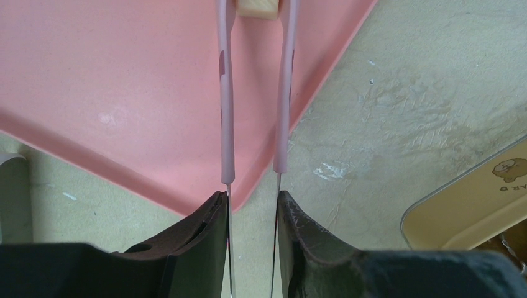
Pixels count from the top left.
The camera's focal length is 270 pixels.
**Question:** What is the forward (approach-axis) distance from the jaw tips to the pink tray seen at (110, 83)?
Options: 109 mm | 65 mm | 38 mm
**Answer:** 65 mm

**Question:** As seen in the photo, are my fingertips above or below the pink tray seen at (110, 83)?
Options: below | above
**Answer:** below

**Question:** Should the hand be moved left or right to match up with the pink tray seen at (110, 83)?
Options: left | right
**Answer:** left

